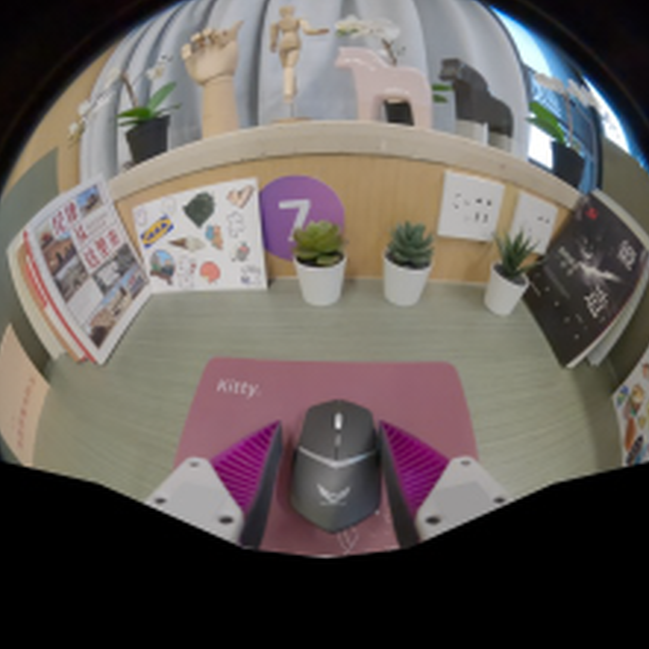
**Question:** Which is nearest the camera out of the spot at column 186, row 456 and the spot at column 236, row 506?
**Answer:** I'd say the spot at column 236, row 506.

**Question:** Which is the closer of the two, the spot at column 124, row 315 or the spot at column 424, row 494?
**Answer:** Looks like the spot at column 424, row 494.

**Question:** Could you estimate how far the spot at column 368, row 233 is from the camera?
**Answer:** It's about 30.8 centimetres away.

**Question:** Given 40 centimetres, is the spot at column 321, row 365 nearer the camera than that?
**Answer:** yes

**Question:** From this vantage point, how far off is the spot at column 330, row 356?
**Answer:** Looks like 26.1 centimetres.

